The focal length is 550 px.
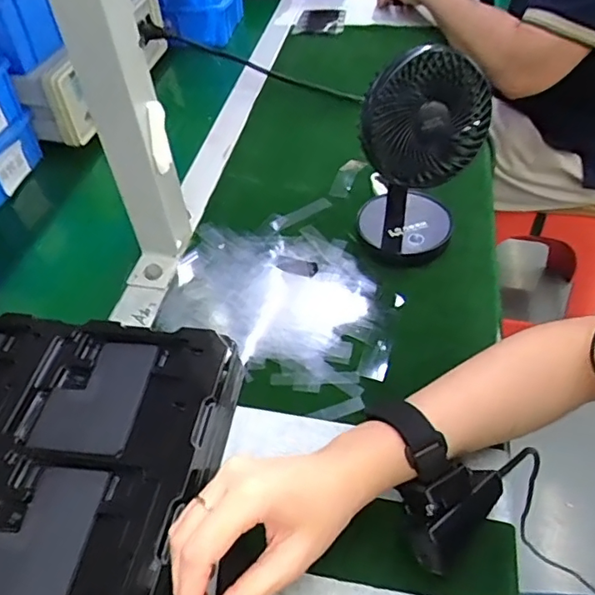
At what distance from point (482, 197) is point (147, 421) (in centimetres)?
40.0

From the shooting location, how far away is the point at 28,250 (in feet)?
2.253

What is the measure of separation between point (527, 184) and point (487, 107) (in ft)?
2.512

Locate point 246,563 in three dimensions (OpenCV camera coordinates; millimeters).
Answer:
(-27, 142, 293)

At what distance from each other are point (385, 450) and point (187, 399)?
142 millimetres

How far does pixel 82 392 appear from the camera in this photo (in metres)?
0.399

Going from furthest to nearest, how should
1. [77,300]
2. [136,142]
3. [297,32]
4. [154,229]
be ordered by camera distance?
[297,32]
[77,300]
[154,229]
[136,142]

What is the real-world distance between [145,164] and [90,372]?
0.592 feet

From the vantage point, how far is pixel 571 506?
1174 mm

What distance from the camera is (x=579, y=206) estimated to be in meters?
1.203

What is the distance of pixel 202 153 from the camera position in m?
0.691

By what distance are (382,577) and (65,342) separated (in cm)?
28.2

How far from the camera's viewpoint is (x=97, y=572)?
0.313 metres

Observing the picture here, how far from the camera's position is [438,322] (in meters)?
0.504

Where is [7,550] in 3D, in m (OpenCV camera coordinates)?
(-0.171, 0.149, 0.326)

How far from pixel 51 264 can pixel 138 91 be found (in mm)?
362

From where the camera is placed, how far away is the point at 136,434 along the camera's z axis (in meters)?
0.374

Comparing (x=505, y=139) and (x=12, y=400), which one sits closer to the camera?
(x=12, y=400)

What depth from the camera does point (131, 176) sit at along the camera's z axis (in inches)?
18.98

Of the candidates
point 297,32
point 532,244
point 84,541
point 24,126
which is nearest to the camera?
point 84,541

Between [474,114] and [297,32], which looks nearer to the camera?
[474,114]

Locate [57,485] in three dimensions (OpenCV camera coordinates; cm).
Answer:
(-15.4, 12.0, 35.3)

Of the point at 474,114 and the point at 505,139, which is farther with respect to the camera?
the point at 505,139
